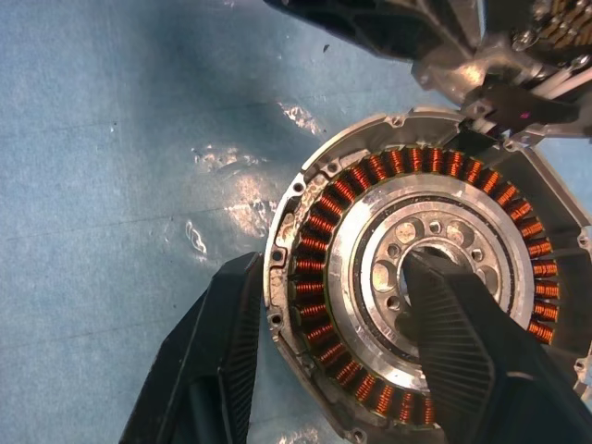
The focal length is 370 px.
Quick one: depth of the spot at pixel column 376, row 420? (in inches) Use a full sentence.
The depth of the spot at pixel column 376, row 420 is 3.7 in.
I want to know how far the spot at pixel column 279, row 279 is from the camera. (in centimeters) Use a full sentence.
The distance from the camera to the spot at pixel column 279, row 279 is 9.9 cm.
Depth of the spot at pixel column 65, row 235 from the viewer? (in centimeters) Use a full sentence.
The spot at pixel column 65, row 235 lies at roughly 12.1 cm from the camera.
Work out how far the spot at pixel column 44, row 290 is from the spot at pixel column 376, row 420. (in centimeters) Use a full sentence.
The direct distance between the spot at pixel column 44, row 290 and the spot at pixel column 376, row 420 works out to 10.8 cm.
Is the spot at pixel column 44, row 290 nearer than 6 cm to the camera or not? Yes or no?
no
